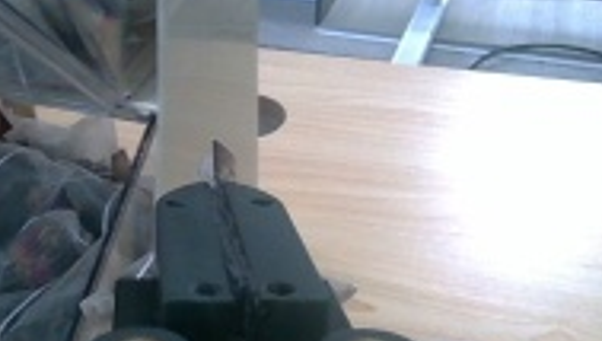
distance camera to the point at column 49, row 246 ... 226 mm
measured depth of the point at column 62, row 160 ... 261 mm
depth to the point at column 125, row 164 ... 280 mm
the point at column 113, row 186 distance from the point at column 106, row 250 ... 59 mm
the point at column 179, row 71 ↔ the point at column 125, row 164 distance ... 81 mm
